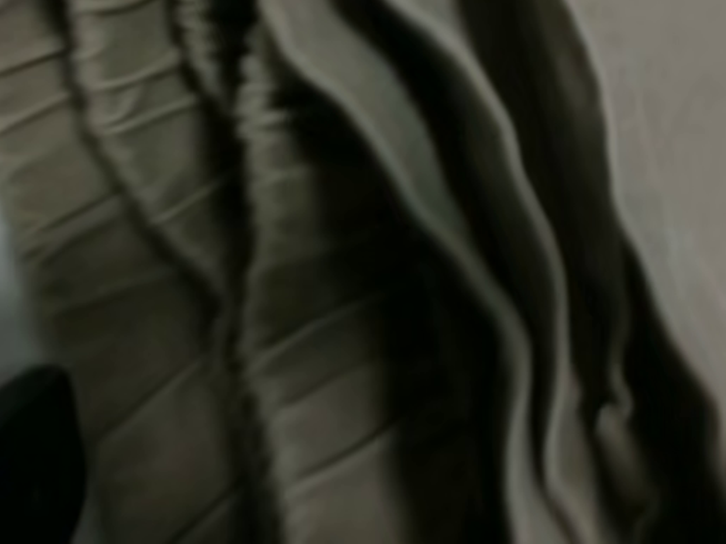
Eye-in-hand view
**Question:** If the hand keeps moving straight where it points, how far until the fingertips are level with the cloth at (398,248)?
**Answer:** 10 mm

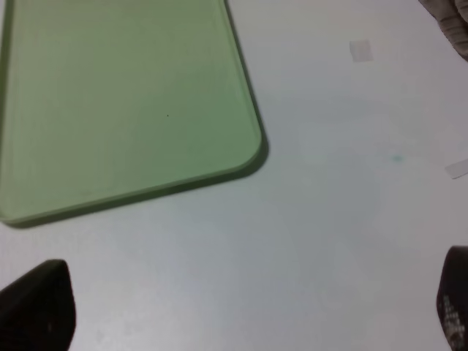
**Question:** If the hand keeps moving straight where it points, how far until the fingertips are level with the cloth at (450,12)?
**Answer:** 367 mm

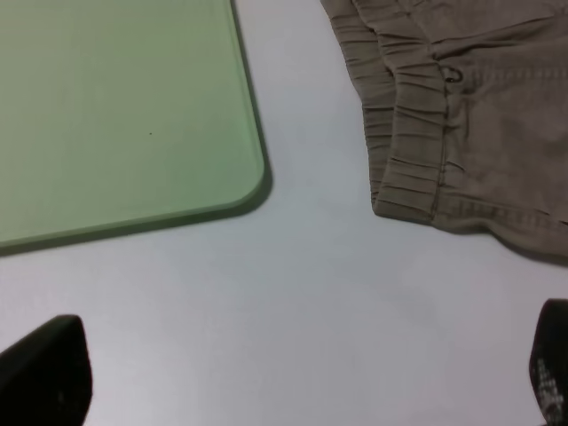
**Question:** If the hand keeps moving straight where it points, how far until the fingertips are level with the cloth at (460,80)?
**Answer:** 344 mm

